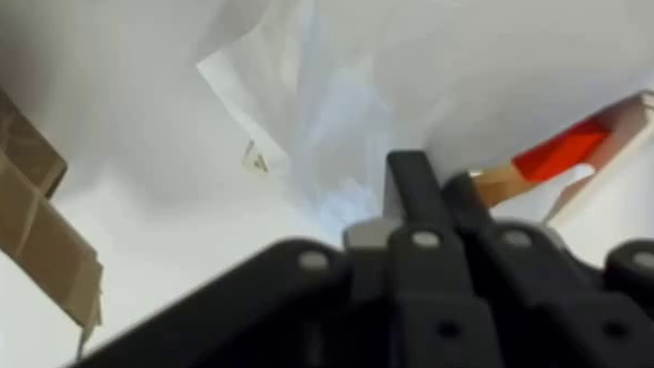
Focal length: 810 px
Which is farther from the spot the photo was taken from, point column 98, row 219 or point column 473, row 353?
Answer: Point column 98, row 219
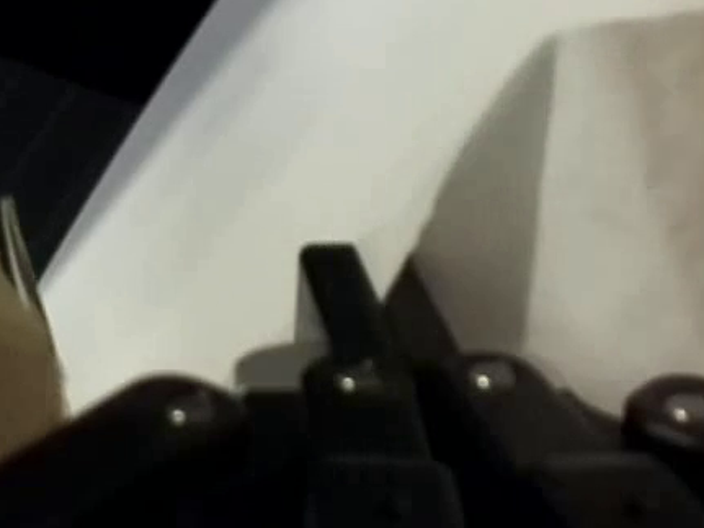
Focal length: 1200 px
Which is farther from the spot the photo was taken from, point column 451, row 72 or point column 167, row 259?
Answer: Point column 167, row 259
